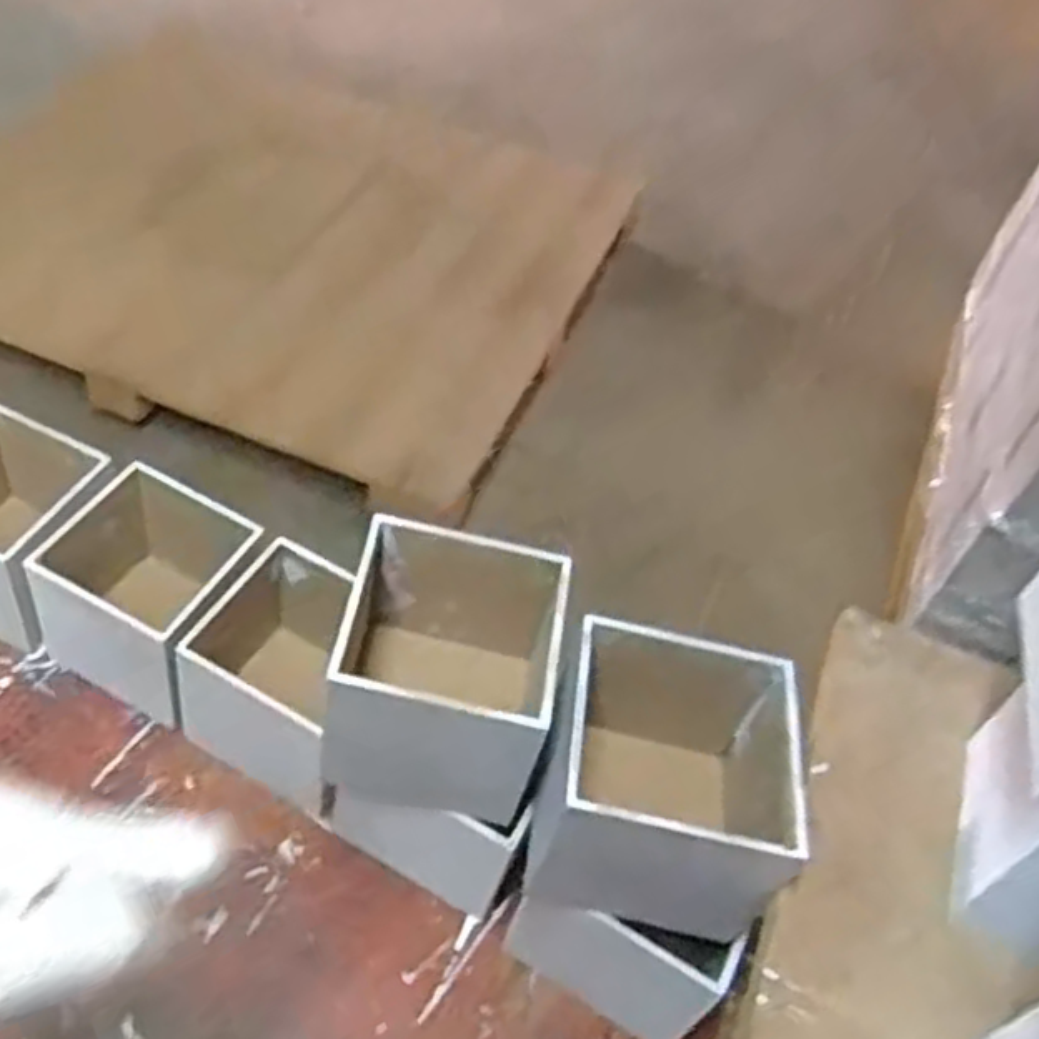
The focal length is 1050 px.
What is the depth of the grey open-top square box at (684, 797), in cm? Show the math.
Opposite edges: (714, 641), (650, 926)
Actual span ≈ 15.6 cm
Span in pixels = sqrt((714 - 650)^2 + (926 - 641)^2) = 292 px
Distance from the camera = focal length * actual span / span in pixels = 1050 * 15.6 / 292 = 56.1 cm
